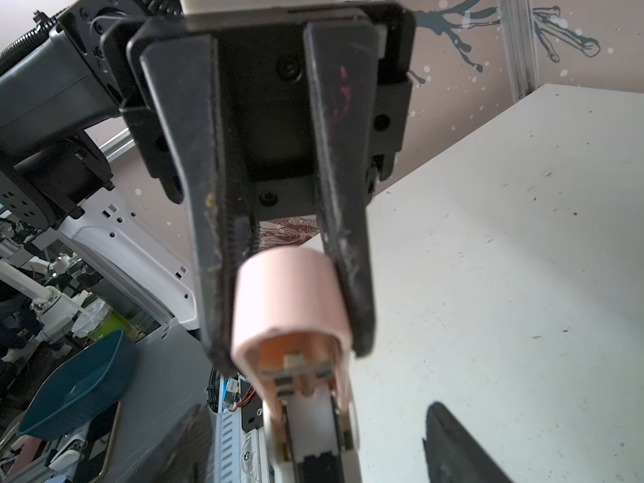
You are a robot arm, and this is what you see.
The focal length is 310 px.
how far away is pixel column 222, row 94 from pixel column 403, row 343
Give it in cm.
=> In the real scene, pixel column 403, row 343 and pixel column 222, row 94 are separated by 40.8 centimetres, point to point.
How big is the depth gap between pixel column 403, row 343 and pixel column 222, row 94 in cm?
=> From the camera, pixel column 403, row 343 is more distant than pixel column 222, row 94 by 34.8 centimetres.
What distance separates pixel column 452, row 333 from the camera in cm?
=> The distance from the camera to pixel column 452, row 333 comes out to 40.7 centimetres.
how far is it pixel column 270, row 54 to pixel column 449, row 247
Give it in cm.
=> As the crow flies, pixel column 270, row 54 to pixel column 449, row 247 is 47.6 centimetres.
Let me know the depth of pixel column 270, row 54. Give it in cm.
=> Seen from the camera, pixel column 270, row 54 lies at a depth of 9.1 centimetres.
